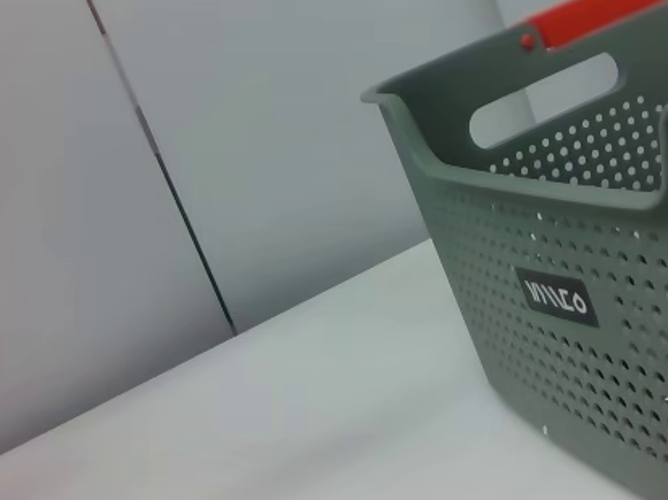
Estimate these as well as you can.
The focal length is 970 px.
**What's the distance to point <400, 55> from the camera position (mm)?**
898 mm.

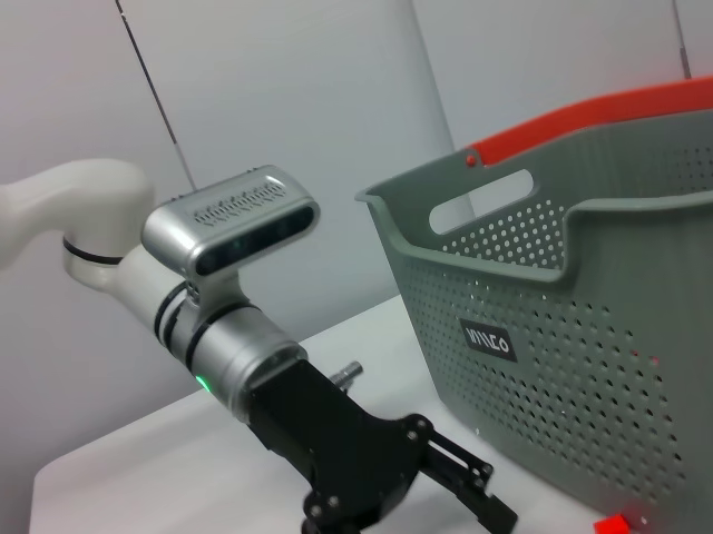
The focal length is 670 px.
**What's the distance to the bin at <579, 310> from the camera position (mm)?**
320 mm.

